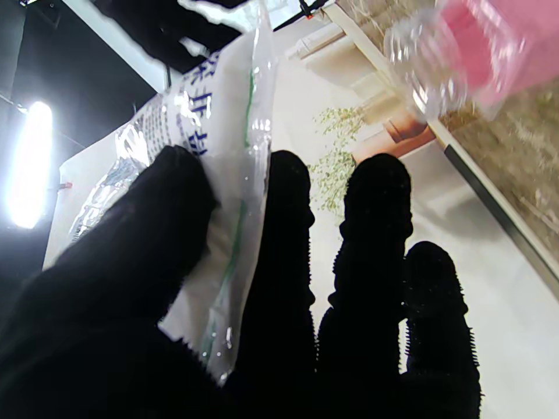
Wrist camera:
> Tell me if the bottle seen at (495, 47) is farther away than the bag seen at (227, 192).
yes
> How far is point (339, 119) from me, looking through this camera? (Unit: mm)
Close to 788 millimetres.
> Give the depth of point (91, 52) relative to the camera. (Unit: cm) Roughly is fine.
I'd say 322 centimetres.
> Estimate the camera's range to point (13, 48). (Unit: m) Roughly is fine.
Somewhere near 2.76 metres.
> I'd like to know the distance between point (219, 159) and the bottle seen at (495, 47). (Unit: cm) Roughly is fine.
About 12 centimetres, straight-line.
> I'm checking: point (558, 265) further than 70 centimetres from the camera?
no
